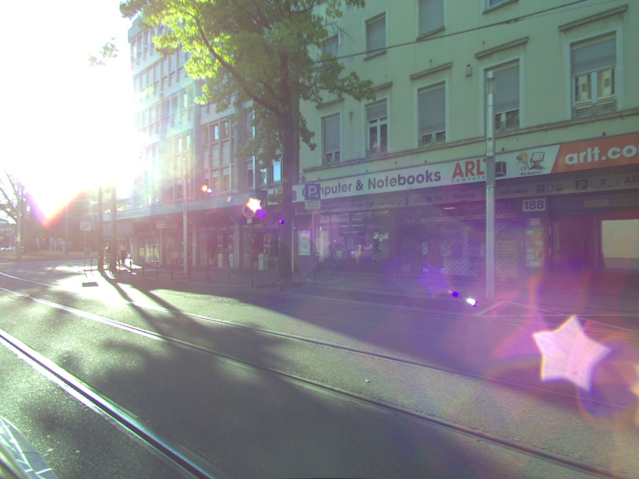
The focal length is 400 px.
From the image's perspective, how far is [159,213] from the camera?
29.6m

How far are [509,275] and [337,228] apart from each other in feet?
25.1

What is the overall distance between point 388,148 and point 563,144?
6.96 meters

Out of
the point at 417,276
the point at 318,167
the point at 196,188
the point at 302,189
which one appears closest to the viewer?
the point at 417,276

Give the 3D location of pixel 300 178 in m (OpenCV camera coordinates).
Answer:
(-0.84, -2.53, 17.08)

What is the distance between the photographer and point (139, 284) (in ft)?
47.4

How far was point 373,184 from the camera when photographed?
14.6 meters

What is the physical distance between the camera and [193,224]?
2663 centimetres

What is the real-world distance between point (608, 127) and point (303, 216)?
12.7 m

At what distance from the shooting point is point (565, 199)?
12252 millimetres

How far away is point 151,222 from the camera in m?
30.7

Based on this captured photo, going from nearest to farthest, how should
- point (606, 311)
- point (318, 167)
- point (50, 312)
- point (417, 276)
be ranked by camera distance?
point (606, 311) < point (50, 312) < point (417, 276) < point (318, 167)

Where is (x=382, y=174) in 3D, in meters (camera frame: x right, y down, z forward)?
(2.27, -2.28, 14.37)

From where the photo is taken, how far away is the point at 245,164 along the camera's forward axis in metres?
23.7

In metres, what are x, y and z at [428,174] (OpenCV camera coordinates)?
(3.60, -2.09, 13.04)

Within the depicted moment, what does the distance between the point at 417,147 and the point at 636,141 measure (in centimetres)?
720

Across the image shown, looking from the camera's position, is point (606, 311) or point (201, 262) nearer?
point (606, 311)

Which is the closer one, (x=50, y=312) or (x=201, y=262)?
(x=50, y=312)

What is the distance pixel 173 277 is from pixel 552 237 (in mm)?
14913

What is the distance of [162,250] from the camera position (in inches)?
1167

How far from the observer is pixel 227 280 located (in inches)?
617

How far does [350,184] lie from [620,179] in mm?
8433
